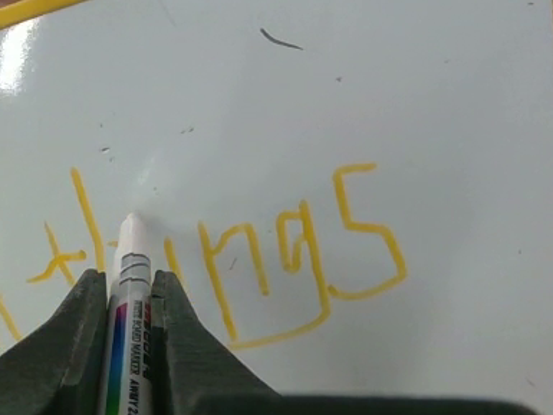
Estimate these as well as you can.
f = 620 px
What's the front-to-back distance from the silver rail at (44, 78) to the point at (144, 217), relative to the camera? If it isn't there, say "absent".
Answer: absent
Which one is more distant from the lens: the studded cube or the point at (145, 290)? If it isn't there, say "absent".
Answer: absent
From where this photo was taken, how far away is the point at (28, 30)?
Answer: Roughly 176 millimeters.
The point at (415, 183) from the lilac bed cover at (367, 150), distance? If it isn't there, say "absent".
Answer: absent
